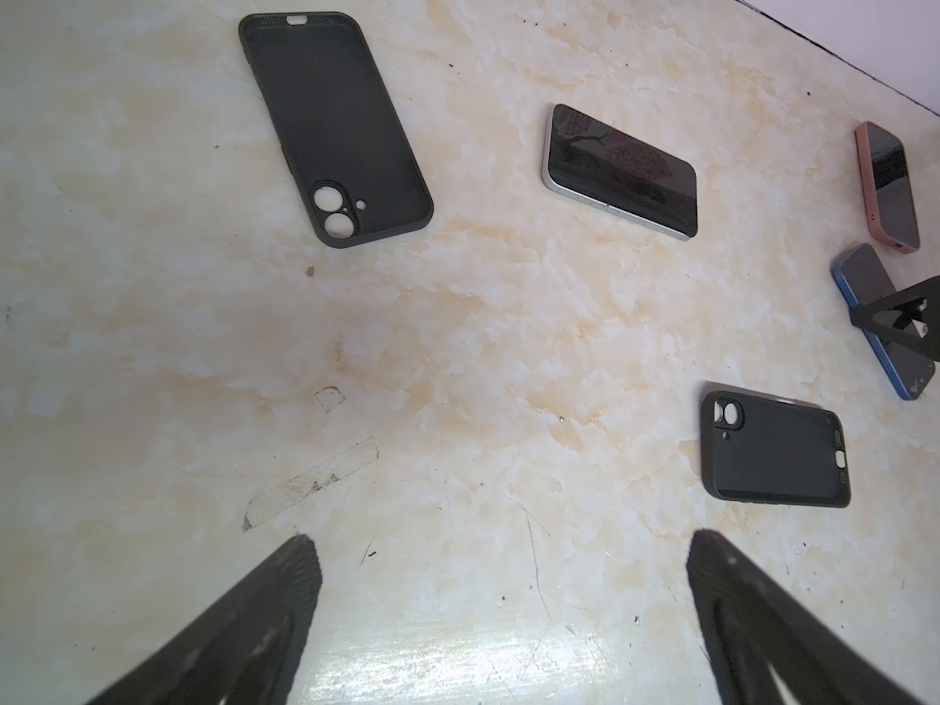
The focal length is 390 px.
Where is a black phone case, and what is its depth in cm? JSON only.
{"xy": [339, 130], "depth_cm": 24.9}
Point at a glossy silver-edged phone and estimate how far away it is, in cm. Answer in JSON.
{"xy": [602, 167], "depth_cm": 31.2}
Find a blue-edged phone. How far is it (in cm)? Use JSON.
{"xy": [860, 275], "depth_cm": 39.8}
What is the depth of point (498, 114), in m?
0.30
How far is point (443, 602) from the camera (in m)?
0.21
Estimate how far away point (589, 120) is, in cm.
31.7
